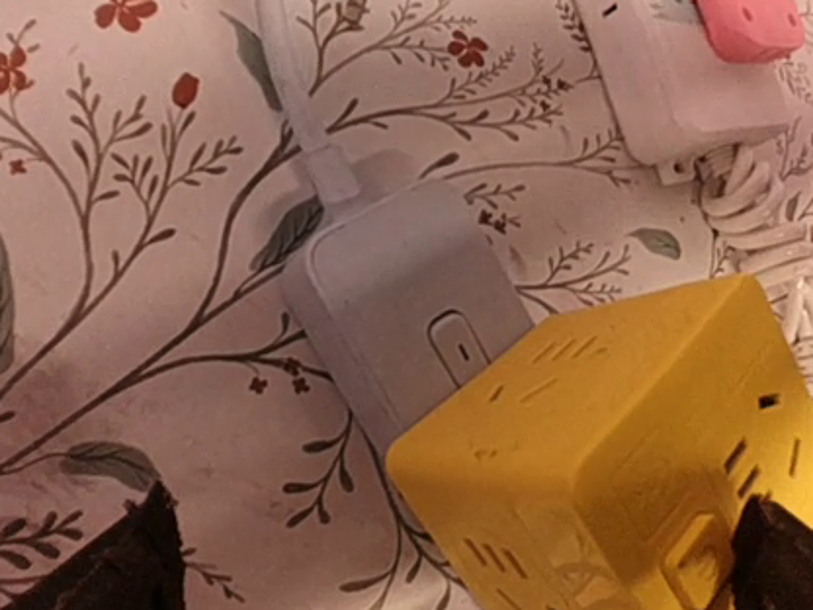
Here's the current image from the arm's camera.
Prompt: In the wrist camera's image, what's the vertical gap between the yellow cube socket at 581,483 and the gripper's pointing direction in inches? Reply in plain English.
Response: In the eye-in-hand camera, the up/down gap between the gripper's aim and the yellow cube socket at 581,483 is 0.7 inches up.

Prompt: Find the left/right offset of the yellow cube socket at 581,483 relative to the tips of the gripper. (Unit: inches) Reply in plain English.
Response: The left/right gap between the gripper fingers and the yellow cube socket at 581,483 measures 0.6 inches to the right.

